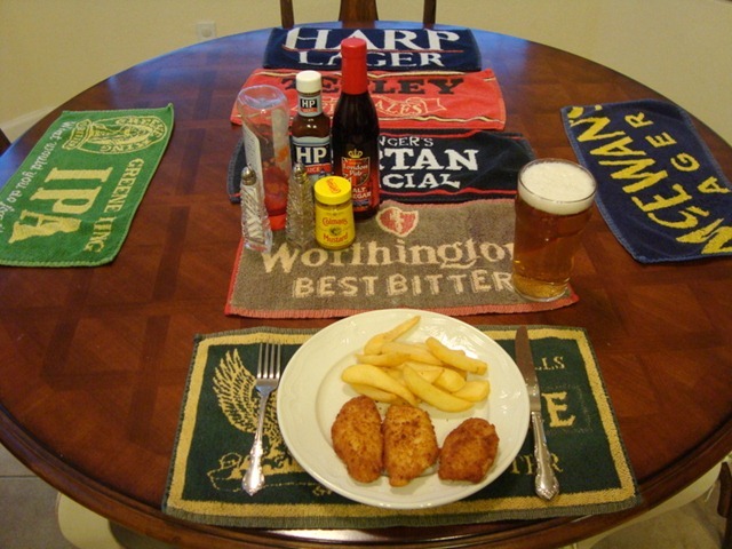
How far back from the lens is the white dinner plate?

Approx. 101.8 cm

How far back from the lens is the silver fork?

Approx. 103.2 cm

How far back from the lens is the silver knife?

Approx. 99.6 cm

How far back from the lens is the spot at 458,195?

Approx. 134.2 cm

